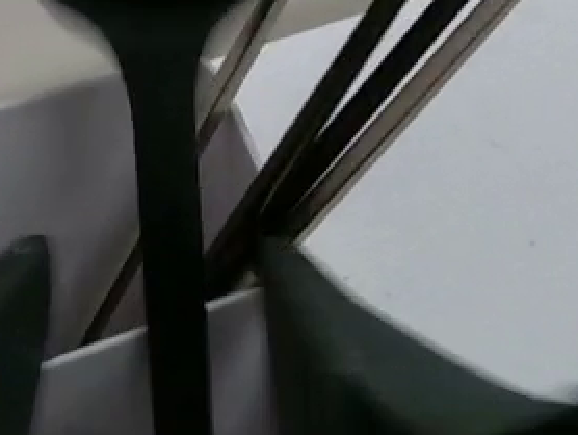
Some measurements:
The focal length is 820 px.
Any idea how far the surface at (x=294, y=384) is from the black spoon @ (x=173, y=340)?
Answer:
Best guess: 3.1 cm.
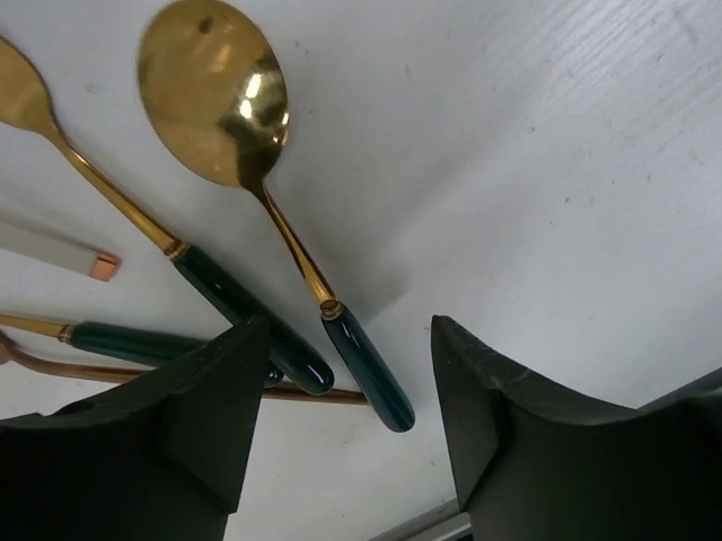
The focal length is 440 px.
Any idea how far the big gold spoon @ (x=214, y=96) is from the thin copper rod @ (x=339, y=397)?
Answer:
Best guess: 13.4 cm.
